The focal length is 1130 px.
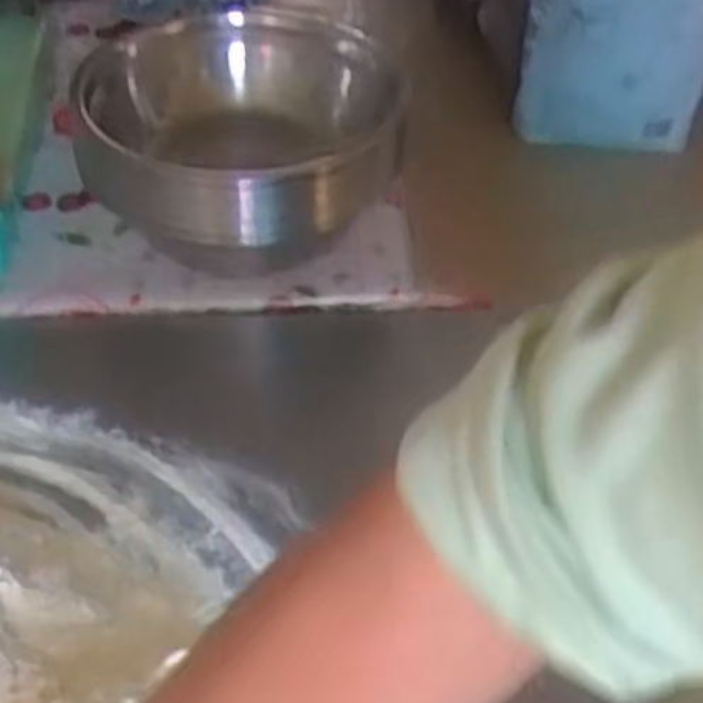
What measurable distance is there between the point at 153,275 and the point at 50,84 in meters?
0.292

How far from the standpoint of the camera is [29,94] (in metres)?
0.974

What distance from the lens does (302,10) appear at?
3.937 ft

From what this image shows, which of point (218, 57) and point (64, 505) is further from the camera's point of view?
point (218, 57)

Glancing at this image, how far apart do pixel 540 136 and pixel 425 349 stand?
1.506 m

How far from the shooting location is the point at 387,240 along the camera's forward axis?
2.912 ft

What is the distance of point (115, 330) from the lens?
838 millimetres

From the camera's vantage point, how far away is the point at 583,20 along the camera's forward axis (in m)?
1.974

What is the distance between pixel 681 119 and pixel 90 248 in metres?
1.674

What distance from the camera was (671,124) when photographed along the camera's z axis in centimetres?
226.1

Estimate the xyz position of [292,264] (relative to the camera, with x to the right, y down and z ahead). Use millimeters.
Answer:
(-44, -65, 845)

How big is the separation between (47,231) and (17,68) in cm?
17.2

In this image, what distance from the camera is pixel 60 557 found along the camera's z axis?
25.18 inches

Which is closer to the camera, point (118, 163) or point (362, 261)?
point (118, 163)

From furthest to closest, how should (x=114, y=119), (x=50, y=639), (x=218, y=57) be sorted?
(x=218, y=57)
(x=114, y=119)
(x=50, y=639)

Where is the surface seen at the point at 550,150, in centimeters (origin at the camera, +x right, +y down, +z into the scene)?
(43.4, -43.8, 247.3)

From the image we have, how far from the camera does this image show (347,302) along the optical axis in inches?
33.24

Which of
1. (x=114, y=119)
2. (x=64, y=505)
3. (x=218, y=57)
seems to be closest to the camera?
(x=64, y=505)

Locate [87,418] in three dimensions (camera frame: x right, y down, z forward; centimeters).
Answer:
(-17.6, 4.5, 74.6)

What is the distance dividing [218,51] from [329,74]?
0.093m

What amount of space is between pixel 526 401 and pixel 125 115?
596 mm

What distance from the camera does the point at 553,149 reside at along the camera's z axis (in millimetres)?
2458

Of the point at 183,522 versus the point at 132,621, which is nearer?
the point at 132,621
